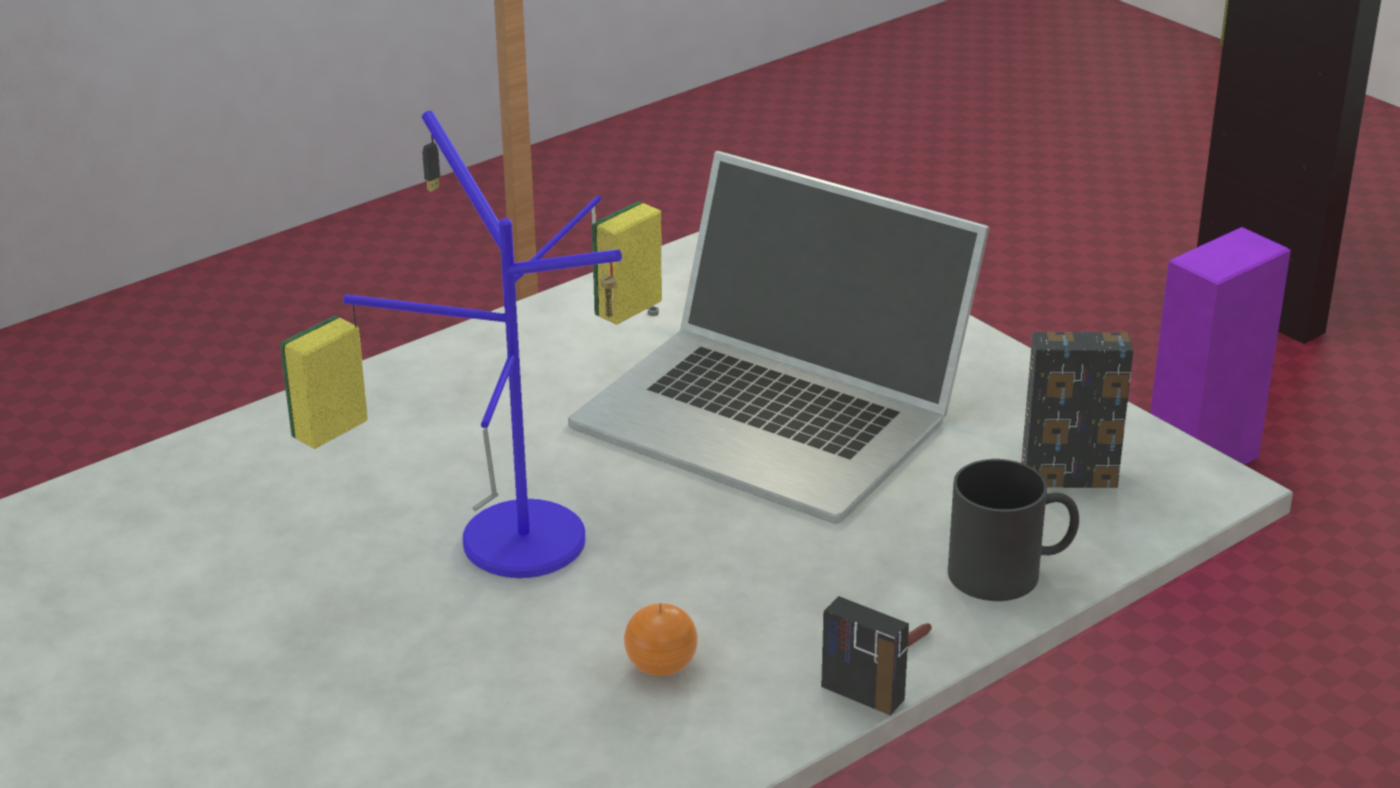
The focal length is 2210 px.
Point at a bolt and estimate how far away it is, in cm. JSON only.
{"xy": [608, 285], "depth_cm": 203.2}
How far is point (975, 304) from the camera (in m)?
4.475
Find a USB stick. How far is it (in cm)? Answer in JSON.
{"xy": [431, 165], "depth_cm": 218.1}
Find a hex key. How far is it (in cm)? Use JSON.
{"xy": [490, 471], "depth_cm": 205.6}
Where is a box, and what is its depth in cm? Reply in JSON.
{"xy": [1077, 407], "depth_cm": 228.4}
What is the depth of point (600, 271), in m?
2.177
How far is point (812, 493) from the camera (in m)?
2.312
